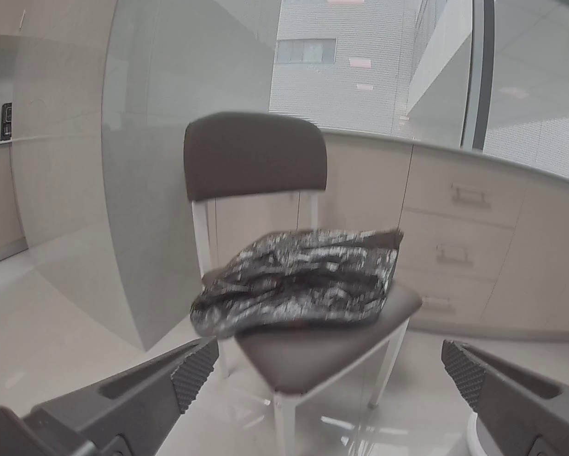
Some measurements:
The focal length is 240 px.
[request] I need to know: is point (168, 251) nearer the camera than point (350, 62) is? Format: JSON
[reply] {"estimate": true}
[request] Find which of point (267, 170) and point (460, 92) lies farther from the camera. Format: JSON
[reply] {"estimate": "point (460, 92)"}
[request] If you measured straight from point (168, 302) to point (168, 251) with a ruler, what would you get, in inches? Format: JSON
[reply] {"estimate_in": 8.1}
